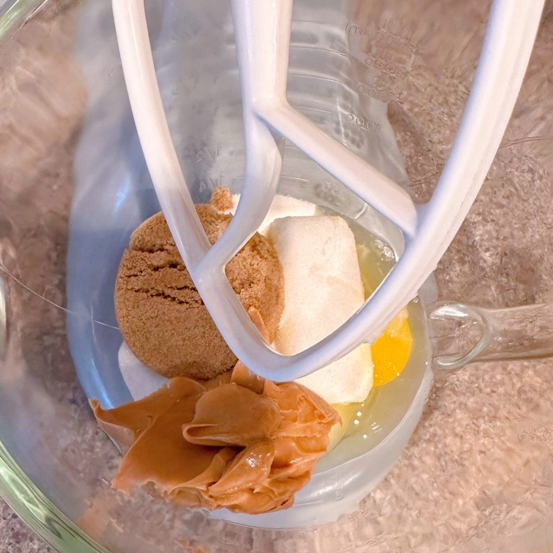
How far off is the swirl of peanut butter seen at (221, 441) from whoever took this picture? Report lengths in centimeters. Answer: 29.0 centimeters
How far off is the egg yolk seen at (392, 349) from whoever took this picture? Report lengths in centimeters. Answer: 34.3 centimeters
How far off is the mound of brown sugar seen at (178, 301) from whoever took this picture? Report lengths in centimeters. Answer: 31.9 centimeters
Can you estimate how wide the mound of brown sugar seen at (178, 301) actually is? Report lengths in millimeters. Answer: 75 millimeters
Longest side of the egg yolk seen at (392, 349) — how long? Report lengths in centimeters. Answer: 3.7 centimeters
